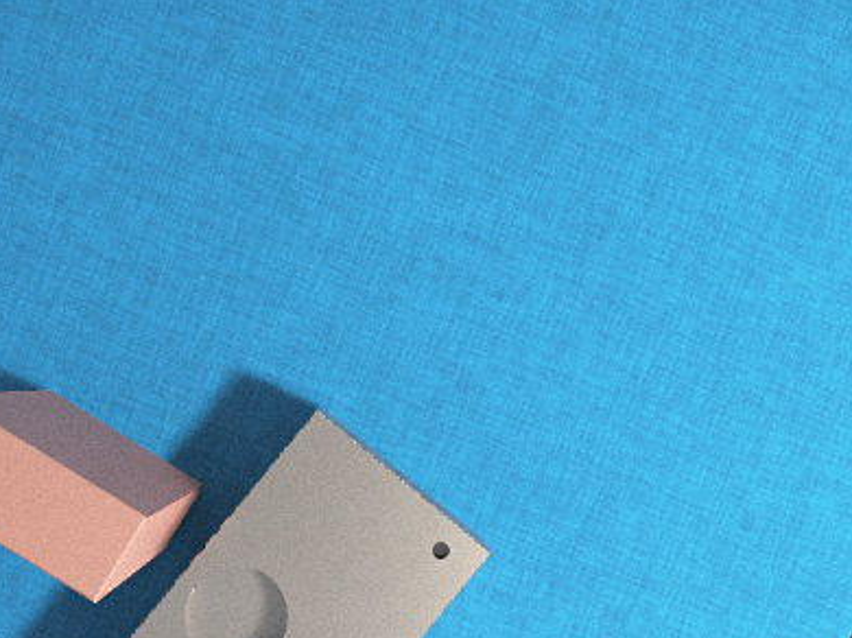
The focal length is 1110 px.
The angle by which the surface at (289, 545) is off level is 0 degrees.
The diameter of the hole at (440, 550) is 0.6 centimetres.
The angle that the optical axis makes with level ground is 86 degrees.
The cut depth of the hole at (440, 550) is 0.7 centimetres.
